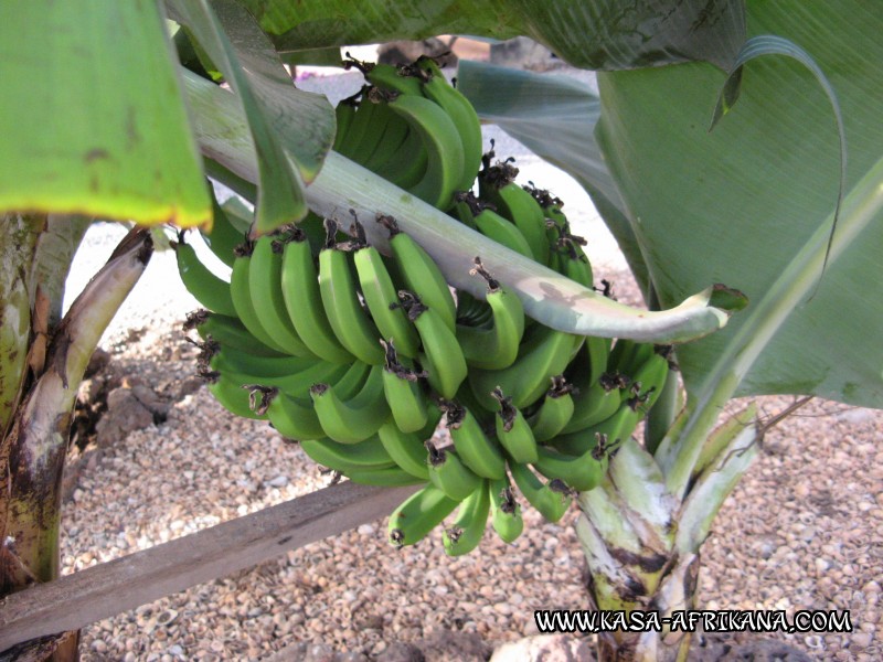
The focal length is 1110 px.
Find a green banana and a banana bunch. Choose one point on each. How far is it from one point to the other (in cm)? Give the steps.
Green banana: at (346, 302), depth ≈ 108.8 cm
Banana bunch: at (418, 332), depth ≈ 110.7 cm
Gap in the image plane ≈ 7.7 cm
Depth gap = 110.7 - 108.8 = 1.9 cm
Distance = sqrt(gap in the image plane^2 + depth gap^2) = sqrt(7.7^2 + 1.9^2) = 7.9 cm
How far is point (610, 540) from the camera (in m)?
1.307
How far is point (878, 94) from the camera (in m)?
1.116
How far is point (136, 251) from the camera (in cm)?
127.8
